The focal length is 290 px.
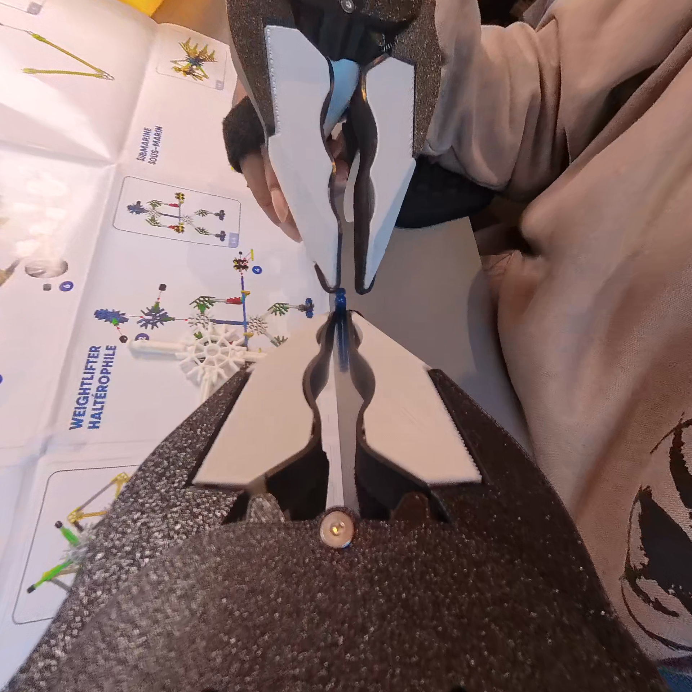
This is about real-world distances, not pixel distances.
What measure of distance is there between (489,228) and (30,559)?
1.357 ft

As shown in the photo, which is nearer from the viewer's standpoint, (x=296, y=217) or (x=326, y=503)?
(x=296, y=217)

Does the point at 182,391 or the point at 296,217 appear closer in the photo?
the point at 296,217

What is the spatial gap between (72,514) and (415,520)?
160 millimetres

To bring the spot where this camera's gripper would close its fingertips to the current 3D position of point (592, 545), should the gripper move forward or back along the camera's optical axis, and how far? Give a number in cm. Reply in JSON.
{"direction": "forward", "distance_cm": 3.1}

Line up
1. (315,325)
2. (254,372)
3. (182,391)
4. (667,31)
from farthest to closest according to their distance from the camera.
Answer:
(667,31) > (182,391) > (315,325) > (254,372)

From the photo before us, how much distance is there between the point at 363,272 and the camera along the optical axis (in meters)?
0.13

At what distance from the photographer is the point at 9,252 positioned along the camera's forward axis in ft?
0.53

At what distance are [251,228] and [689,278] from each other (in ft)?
0.85

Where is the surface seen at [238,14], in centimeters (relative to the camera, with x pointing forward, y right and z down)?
(10.8, -4.0, -12.3)

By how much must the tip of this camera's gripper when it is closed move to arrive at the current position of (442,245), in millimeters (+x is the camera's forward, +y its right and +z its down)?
(131, 94, -83)

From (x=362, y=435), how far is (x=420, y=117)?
0.14m

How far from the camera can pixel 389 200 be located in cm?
13.0

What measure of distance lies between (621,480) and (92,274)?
331 millimetres

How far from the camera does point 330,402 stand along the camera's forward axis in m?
0.19

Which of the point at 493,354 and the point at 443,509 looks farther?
the point at 493,354

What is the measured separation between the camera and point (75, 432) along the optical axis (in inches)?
5.57

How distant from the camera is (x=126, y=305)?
0.17 meters

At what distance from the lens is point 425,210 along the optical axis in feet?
0.89

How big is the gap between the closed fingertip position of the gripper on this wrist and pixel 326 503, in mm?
106

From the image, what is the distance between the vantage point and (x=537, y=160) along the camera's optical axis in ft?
0.94

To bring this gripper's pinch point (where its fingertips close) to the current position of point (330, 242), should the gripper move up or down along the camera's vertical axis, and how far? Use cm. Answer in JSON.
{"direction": "up", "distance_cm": 3.0}

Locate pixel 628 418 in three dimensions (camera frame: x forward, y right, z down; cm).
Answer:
(16.7, 16.2, 4.2)

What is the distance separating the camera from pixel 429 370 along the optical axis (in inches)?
3.85

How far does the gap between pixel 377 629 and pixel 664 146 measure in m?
0.27

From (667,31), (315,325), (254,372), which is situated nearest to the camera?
(254,372)

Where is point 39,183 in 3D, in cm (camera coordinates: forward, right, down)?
(18.0, -19.0, -10.0)
